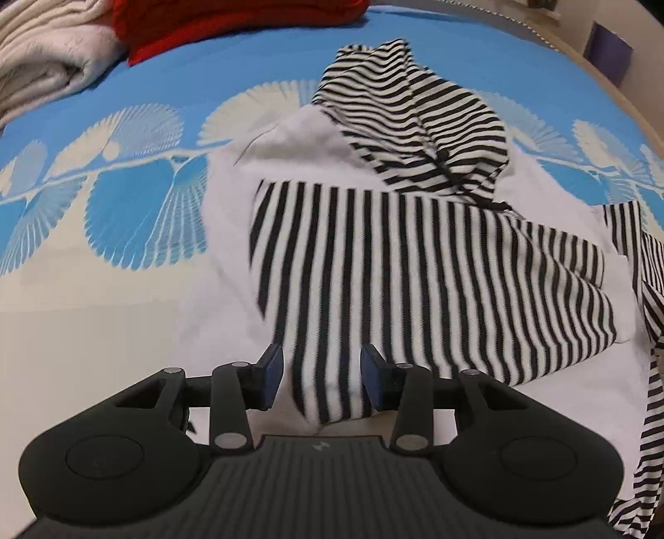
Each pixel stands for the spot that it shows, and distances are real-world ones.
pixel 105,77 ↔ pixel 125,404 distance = 0.789 meters.
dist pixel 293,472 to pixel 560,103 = 0.740 meters.
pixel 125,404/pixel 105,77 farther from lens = Pixel 105,77.
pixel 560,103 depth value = 0.424 meters.
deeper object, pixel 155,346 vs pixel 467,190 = Pixel 467,190.
